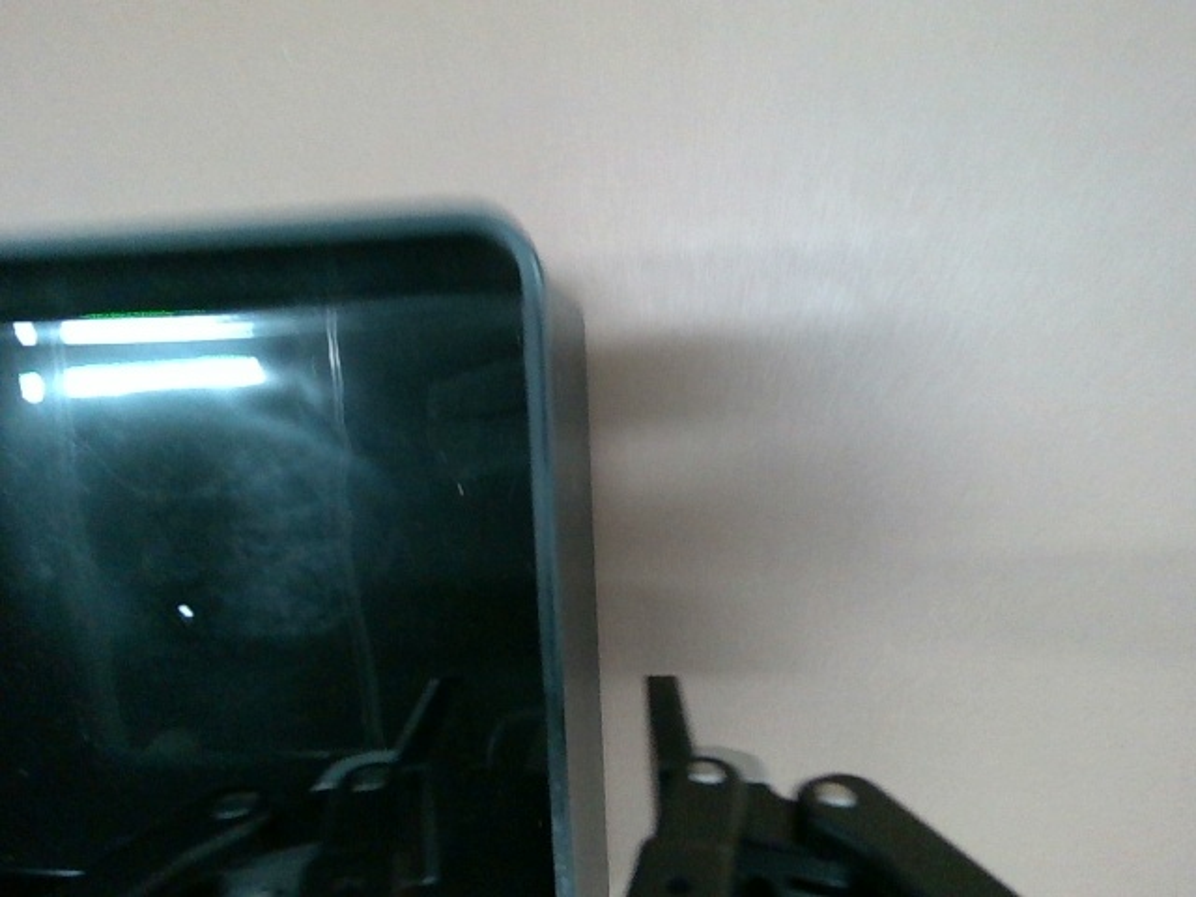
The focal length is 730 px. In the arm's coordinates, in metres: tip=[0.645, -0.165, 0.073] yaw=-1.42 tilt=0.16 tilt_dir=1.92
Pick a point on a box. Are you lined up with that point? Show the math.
Box: pixel (281, 561)
Spot straight below the gripper: (576, 664)
Offset right in the picture ≈ -0.103 m
Offset up in the picture ≈ 0.015 m
Picture right, in the arm's axes = (cos(yaw), sin(yaw)) = (cos(-1.42), sin(-1.42)) = (0.150, -0.989)
Picture up, in the arm's axes = (-sin(yaw), cos(yaw)) = (0.989, 0.150)
Move = offset right × picture right + offset up × picture up = -0.103 × (0.150, -0.989) + 0.015 × (0.989, 0.150) = (-0.001, 0.104) m
Target = tip + move = (0.645, -0.165) + (-0.001, 0.104) = (0.644, -0.061) m
Distance to move = √((-0.001)² + 0.104²) = 0.104 m
Lined up (within 0.02 m)? 0.104 ≥ 0.02, so no
